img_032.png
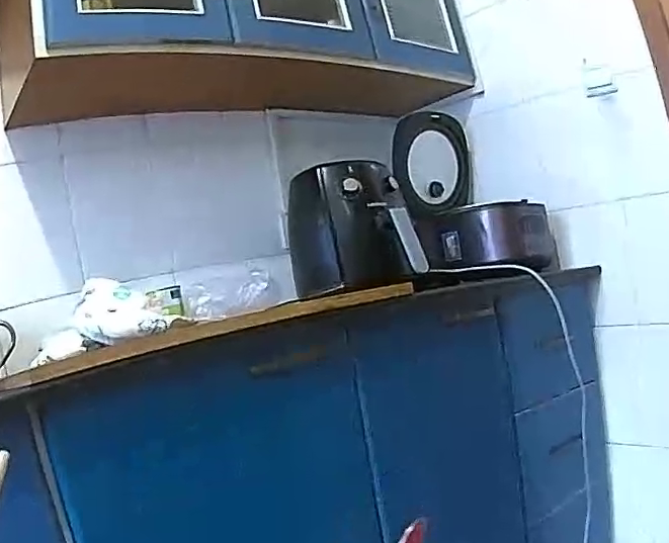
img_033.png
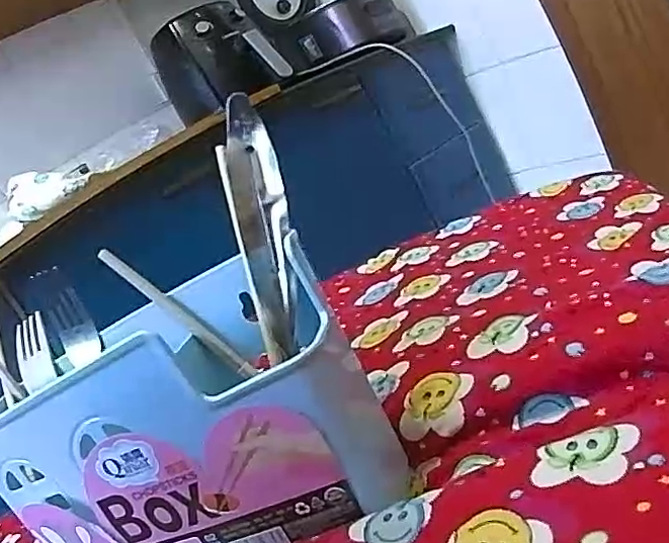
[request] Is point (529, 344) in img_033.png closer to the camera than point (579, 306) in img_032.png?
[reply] yes
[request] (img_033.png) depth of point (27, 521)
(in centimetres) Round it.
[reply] approx. 26 centimetres
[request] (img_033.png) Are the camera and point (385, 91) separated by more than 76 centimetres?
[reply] yes
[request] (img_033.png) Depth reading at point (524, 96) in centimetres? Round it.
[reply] approx. 152 centimetres
